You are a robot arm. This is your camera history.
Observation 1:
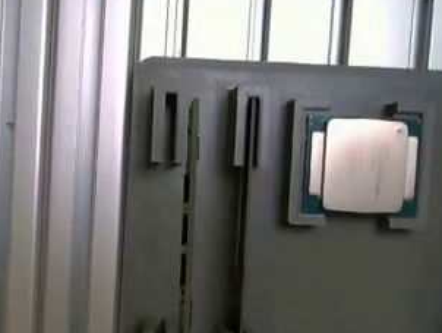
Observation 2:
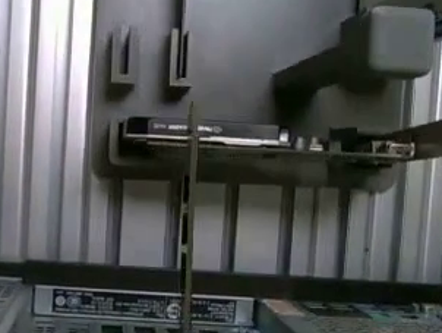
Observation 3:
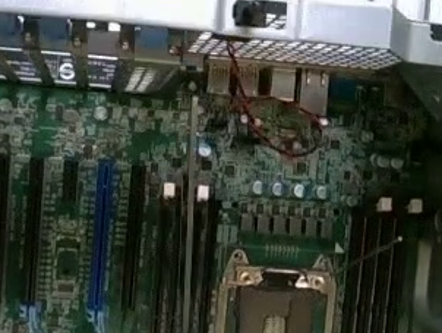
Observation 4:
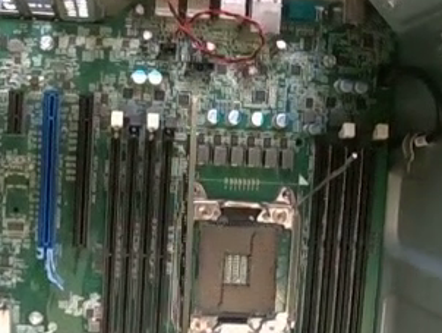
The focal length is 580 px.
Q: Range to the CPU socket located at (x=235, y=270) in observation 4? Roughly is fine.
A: Estimated at 36 cm.
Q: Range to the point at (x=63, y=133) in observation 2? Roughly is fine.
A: Depth: 37 cm.
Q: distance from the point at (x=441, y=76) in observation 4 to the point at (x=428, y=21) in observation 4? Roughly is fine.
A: Best guess: 4 cm.
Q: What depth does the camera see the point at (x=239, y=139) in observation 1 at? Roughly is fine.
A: Maybe 26 cm.
